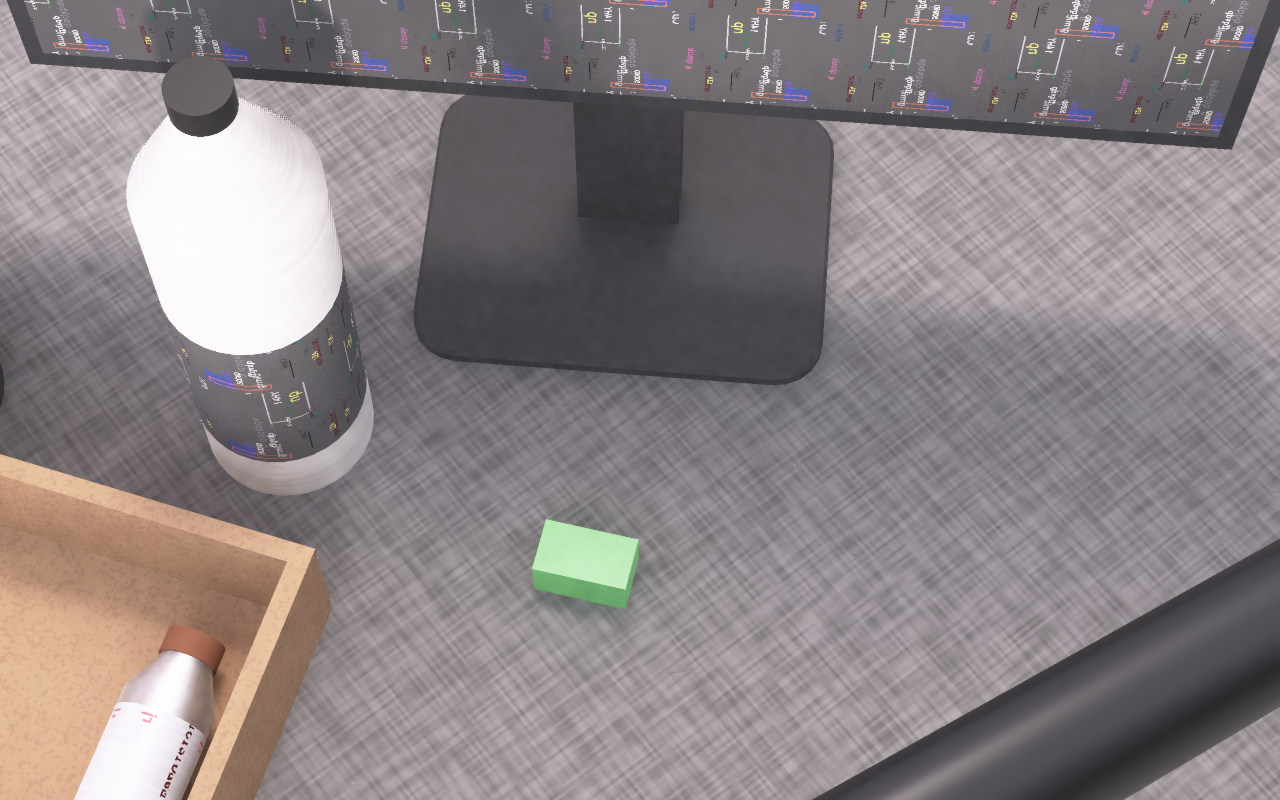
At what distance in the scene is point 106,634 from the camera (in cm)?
125.8

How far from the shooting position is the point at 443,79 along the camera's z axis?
1.237 m

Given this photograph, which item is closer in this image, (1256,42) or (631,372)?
(1256,42)

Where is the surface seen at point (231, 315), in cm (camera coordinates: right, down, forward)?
(-18.5, -3.8, 112.5)

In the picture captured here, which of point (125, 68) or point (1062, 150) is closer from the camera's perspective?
point (125, 68)

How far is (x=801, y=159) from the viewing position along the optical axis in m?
1.379

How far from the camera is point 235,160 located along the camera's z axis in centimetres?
106.2

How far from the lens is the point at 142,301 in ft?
4.428

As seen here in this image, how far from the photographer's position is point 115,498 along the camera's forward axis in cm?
121.4

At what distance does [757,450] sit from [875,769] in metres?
0.656

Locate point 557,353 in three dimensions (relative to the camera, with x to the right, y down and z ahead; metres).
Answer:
(-0.044, -0.025, 1.324)

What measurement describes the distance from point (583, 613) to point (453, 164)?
0.898ft

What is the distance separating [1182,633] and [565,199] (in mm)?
732

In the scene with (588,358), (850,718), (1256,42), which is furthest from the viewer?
(588,358)

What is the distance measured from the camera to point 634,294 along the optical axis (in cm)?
134.0

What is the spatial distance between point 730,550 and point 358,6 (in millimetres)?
335

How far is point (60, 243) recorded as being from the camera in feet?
4.483
